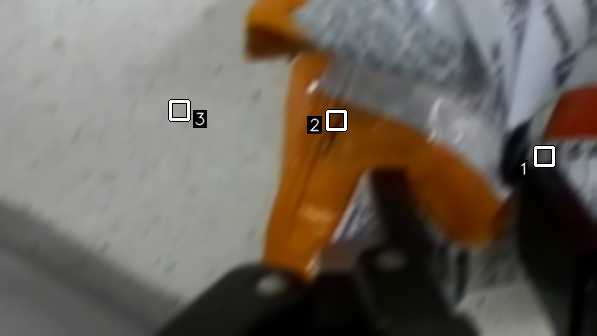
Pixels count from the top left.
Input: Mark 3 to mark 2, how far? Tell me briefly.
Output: The distance of mark 3 from mark 2 is about 5.8 cm.
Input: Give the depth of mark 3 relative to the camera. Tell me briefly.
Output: The range from the camera to mark 3 is 20.5 cm.
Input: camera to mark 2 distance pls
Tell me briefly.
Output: The z-distance from the camera to mark 2 is 16.1 cm.
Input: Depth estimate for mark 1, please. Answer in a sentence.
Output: The distance from the camera to mark 1 comes out to 16.5 cm.
